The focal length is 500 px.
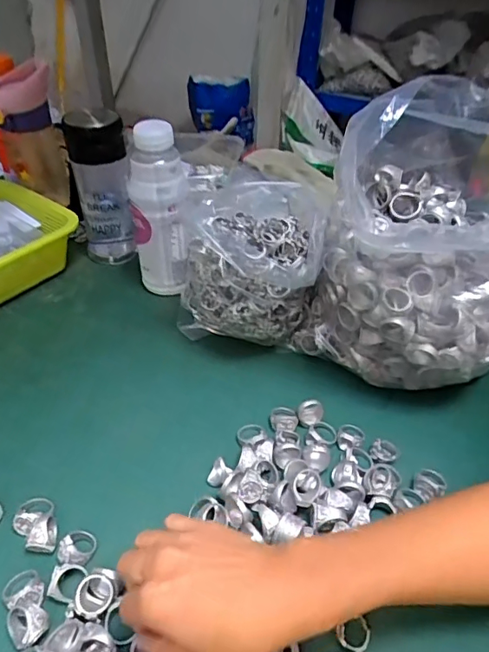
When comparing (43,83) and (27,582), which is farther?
(43,83)

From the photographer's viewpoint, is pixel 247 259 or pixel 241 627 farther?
pixel 247 259

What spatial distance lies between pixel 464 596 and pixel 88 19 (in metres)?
0.906

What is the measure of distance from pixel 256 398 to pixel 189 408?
0.068 meters

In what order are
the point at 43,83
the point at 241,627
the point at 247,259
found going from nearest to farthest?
the point at 241,627 → the point at 247,259 → the point at 43,83

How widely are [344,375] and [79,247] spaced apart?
0.408 m

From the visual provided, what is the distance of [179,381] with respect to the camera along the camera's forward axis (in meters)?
0.518

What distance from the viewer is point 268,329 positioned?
0.504 metres

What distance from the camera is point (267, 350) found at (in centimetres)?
54.0

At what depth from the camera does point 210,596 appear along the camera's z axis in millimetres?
263

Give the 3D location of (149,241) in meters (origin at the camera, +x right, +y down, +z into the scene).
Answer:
(-0.110, -0.098, 0.580)

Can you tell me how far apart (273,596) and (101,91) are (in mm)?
869

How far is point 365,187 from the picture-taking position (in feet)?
1.625

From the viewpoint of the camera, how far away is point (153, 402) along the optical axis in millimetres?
509

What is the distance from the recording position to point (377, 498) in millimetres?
398

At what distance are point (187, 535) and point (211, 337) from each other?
273 millimetres

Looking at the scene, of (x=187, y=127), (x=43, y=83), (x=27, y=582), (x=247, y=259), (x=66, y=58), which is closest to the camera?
(x=27, y=582)

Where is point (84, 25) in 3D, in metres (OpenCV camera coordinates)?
(-0.264, -0.496, 0.828)

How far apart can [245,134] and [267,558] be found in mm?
2094

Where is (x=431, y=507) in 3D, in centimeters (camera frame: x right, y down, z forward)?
(11.7, 11.4, 31.4)

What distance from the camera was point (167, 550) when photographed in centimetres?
29.0

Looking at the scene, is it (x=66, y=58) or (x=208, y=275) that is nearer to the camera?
(x=208, y=275)

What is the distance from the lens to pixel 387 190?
0.480 metres
